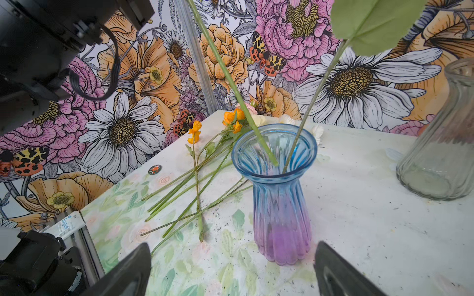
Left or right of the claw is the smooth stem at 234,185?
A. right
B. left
A.
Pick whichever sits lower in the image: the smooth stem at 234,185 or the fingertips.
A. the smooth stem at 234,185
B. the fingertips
B.
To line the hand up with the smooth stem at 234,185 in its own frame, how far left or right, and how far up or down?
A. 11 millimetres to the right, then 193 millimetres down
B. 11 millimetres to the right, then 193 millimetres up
A.
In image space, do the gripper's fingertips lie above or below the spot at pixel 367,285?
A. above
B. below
A.
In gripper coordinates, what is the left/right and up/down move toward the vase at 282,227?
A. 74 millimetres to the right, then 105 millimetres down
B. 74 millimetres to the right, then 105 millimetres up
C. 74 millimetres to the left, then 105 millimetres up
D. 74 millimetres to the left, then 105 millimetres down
A.
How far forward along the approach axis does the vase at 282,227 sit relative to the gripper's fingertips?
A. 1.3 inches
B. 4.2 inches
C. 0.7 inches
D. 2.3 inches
B.
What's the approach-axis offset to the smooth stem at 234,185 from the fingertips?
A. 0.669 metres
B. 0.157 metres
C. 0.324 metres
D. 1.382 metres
C.
